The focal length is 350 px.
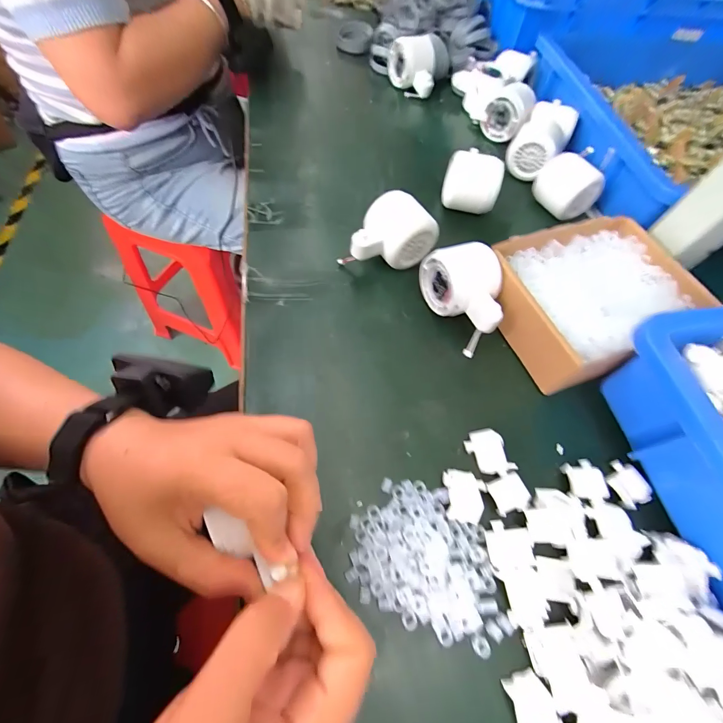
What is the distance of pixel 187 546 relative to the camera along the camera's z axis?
0.573 ft

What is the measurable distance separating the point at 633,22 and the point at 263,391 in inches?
30.80

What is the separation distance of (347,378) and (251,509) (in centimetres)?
15.2

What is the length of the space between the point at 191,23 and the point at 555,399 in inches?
24.61

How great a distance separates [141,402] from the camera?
236 millimetres

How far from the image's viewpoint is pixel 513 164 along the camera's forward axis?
45.0 cm

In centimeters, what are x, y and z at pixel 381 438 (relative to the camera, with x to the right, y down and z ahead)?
(1.6, 6.1, 27.4)

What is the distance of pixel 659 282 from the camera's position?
326mm

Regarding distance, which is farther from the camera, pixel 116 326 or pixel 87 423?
pixel 116 326

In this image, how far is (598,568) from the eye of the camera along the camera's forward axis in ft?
0.76

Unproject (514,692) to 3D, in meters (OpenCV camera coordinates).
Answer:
(0.089, 0.194, 0.204)

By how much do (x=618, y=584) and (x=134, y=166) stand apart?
79.7 cm

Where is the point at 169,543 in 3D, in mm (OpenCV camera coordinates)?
(-95, 90, 173)

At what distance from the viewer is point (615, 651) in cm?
20.6

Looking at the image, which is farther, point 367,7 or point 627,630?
point 367,7

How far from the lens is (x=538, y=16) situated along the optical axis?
0.51m

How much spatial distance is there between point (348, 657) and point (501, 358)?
0.832 ft

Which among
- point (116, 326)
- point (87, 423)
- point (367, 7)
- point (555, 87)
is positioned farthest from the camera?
point (116, 326)

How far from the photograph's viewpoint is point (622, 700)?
187 mm

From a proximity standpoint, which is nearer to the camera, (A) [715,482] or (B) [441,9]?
(A) [715,482]

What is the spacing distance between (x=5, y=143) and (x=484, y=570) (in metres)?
2.03

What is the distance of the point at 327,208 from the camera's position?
395 millimetres

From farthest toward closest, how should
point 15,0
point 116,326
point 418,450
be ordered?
point 116,326, point 15,0, point 418,450
